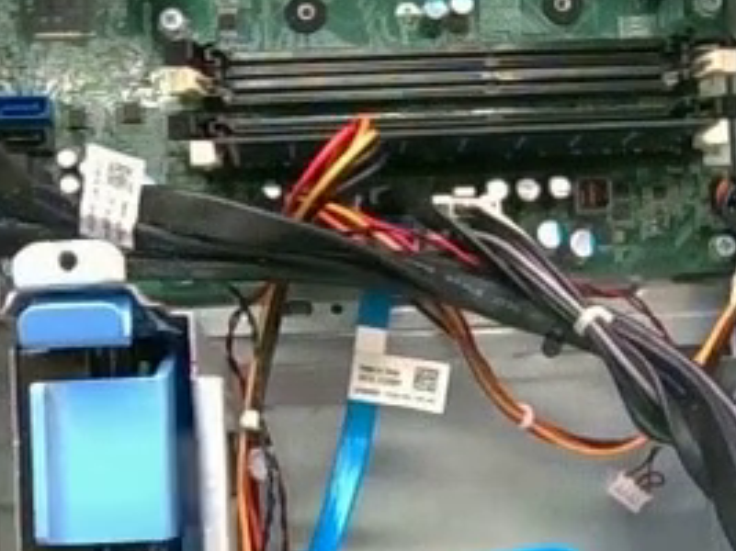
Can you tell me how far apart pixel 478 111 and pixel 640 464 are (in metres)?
0.12

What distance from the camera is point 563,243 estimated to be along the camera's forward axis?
0.32m

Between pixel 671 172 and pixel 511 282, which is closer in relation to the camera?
pixel 511 282

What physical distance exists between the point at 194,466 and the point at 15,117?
0.538 ft

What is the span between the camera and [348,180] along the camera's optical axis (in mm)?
257

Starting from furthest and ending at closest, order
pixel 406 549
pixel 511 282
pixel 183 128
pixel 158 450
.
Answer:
pixel 406 549 → pixel 183 128 → pixel 511 282 → pixel 158 450

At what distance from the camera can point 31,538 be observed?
0.563 ft

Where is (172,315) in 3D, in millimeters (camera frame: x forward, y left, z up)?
(183, 33, -7)

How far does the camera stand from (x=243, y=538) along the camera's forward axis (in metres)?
0.24

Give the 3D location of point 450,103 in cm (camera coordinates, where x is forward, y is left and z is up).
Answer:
(32.3, -2.3, 4.8)

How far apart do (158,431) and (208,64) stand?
0.524 feet

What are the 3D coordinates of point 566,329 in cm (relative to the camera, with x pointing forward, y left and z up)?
(26.0, -4.7, -1.3)

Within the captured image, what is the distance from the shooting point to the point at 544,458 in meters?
0.33

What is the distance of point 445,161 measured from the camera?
1.037ft

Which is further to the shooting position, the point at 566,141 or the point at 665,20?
the point at 665,20

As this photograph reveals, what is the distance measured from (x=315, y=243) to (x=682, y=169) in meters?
0.13

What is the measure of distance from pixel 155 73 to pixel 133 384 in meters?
0.17

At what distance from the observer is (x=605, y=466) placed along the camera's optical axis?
1.085 ft

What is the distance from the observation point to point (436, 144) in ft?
0.99

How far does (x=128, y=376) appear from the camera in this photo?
7.01 inches

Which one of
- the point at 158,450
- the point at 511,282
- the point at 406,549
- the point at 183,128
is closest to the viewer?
the point at 158,450

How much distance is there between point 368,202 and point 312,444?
0.08 m
